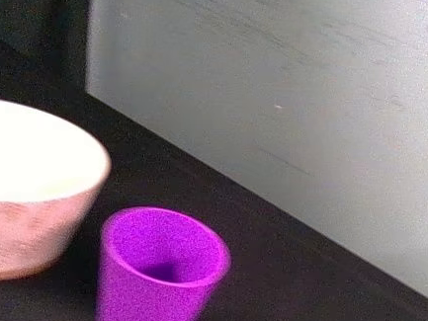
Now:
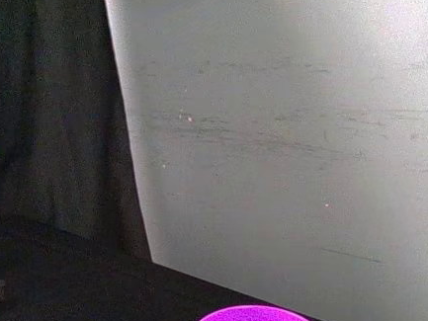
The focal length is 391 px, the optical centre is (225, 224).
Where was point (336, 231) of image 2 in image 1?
[277, 134]
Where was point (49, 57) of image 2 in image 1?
out of view
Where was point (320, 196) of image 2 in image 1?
[274, 95]
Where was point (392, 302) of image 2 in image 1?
[304, 212]
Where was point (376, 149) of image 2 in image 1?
[340, 63]
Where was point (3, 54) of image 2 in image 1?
out of view
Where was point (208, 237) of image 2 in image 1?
[151, 107]
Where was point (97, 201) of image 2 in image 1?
[40, 28]
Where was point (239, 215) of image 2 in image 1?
[190, 93]
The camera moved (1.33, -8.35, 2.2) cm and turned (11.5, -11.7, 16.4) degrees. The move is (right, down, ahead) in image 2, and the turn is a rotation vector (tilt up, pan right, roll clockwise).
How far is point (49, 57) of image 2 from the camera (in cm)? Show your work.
In image 1: out of view, so can't triangulate
Estimated depth ≈ 81.3 cm
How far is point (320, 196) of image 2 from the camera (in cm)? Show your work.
In image 1: (274, 95)
Lens distortion: small
With the camera's turn undone = (274, 95) rotated by (-11.5, 11.7, -16.4) degrees = (325, 154)
Parallax in y = 154 - 196 = -42 px
Pixels from centre = 154 - 224 = -70 px
Depth = (focal length × move down - pixels from centre × move ahead) / parallax = (391 × (-8.35) - (-70) × 2.2) / (-42) = (-3264.85 - (-154)) / (-42) = -3110.85 / (-42) = 74.1 cm
